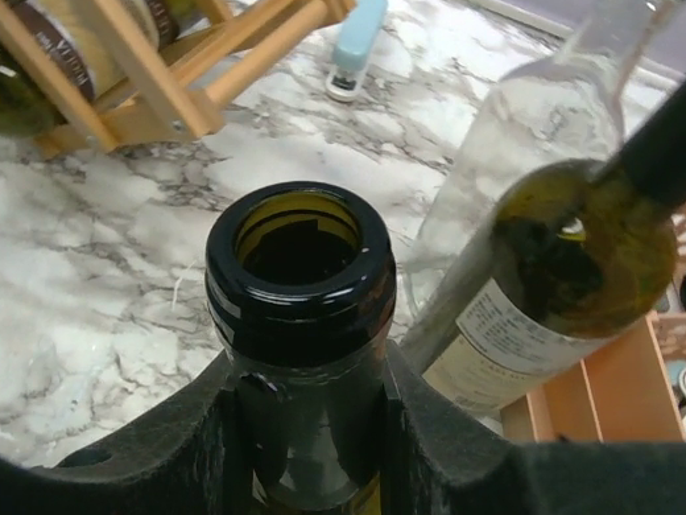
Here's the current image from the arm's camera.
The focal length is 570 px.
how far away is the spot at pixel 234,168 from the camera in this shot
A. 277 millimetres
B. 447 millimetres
B
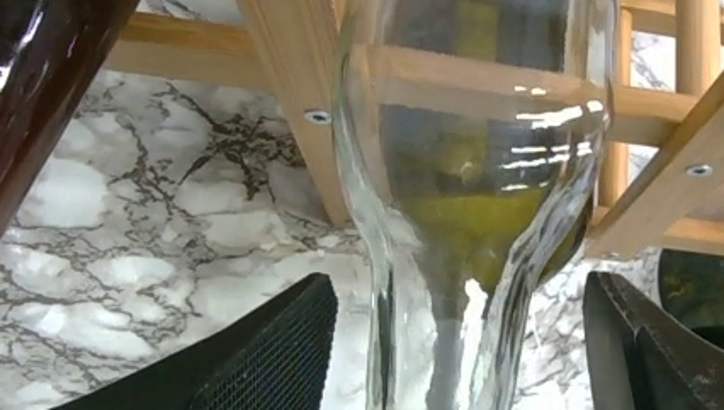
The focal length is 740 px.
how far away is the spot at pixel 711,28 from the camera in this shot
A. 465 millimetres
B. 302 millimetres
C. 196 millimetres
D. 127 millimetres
C
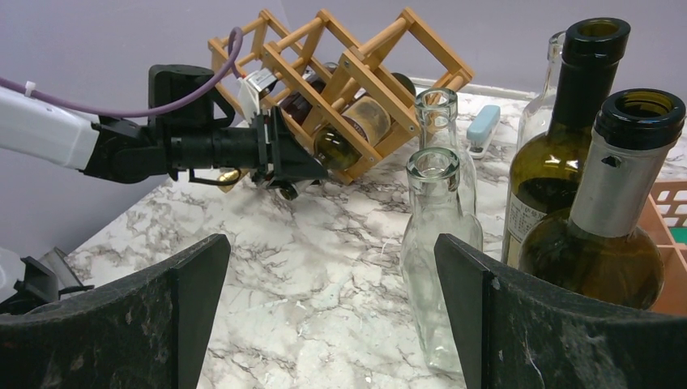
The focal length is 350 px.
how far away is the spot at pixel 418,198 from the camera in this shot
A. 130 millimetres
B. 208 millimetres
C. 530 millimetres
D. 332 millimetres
B
